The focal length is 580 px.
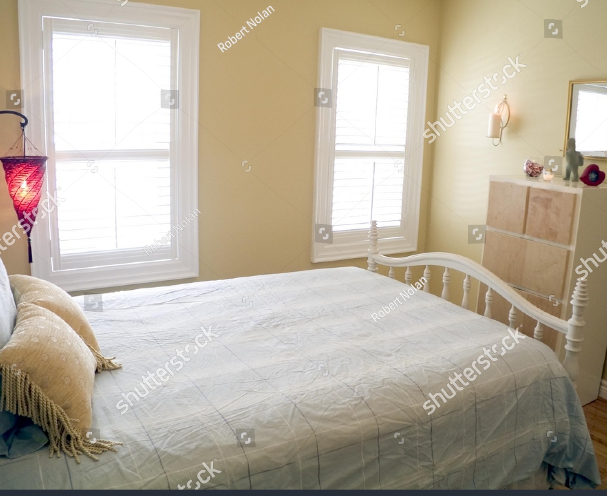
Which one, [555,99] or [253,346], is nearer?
[253,346]

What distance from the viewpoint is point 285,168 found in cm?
403

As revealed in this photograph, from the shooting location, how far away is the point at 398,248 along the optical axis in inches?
184

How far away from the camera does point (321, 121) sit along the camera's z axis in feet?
13.5

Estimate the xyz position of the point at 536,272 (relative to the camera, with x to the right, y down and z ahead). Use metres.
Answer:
(1.35, 0.14, 3.31)

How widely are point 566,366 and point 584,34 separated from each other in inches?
87.5

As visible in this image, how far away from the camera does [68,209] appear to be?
132 inches

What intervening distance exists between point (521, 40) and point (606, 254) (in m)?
1.61

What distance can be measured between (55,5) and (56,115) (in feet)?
1.87

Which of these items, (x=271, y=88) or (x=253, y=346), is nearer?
(x=253, y=346)

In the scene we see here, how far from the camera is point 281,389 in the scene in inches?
73.0

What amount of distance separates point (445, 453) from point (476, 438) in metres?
0.14

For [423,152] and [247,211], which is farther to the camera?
[423,152]

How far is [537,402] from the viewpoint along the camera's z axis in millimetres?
2117

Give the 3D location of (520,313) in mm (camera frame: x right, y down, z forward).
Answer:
(1282, 390, 3388)

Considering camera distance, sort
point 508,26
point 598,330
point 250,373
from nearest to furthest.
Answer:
point 250,373, point 598,330, point 508,26

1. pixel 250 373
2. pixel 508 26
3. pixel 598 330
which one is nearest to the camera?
pixel 250 373

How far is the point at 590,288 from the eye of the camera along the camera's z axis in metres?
3.21

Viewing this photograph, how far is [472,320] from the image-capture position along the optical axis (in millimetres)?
2537

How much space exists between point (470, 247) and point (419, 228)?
520 mm

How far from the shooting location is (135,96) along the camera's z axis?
11.2 feet

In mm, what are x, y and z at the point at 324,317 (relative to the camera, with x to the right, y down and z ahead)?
(92, 305, 2552)

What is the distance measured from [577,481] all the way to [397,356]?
90cm
